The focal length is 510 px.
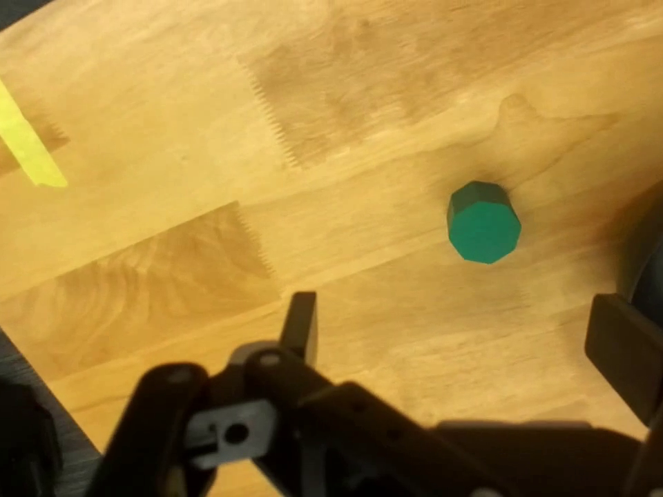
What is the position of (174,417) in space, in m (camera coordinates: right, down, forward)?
(-0.029, 0.032, 0.096)

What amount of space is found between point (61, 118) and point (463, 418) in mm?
357

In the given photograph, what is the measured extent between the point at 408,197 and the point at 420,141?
0.122 feet

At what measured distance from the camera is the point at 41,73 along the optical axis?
0.33 metres

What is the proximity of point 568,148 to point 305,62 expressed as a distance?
0.540 feet

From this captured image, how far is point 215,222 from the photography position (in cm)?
35.4

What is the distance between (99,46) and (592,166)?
12.12 inches

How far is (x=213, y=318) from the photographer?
0.39 metres

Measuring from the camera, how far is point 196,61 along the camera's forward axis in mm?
312

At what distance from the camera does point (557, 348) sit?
1.150ft

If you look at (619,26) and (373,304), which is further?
(373,304)

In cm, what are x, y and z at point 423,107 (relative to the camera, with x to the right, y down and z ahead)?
(5.5, -8.4, 30.0)

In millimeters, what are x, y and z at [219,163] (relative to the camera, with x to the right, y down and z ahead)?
(-73, -56, 336)

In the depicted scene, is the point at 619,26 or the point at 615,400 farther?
the point at 615,400

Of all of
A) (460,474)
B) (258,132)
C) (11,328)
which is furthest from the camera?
(11,328)

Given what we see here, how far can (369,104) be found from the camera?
30.5cm

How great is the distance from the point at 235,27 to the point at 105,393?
31.6cm

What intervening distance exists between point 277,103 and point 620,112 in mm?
201

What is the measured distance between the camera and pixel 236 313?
382 millimetres

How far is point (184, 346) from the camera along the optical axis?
0.40 metres

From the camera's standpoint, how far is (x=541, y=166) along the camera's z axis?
302 millimetres

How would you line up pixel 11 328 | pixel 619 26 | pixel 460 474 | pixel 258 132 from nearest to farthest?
pixel 460 474 < pixel 619 26 < pixel 258 132 < pixel 11 328

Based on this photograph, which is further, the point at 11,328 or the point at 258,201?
the point at 11,328
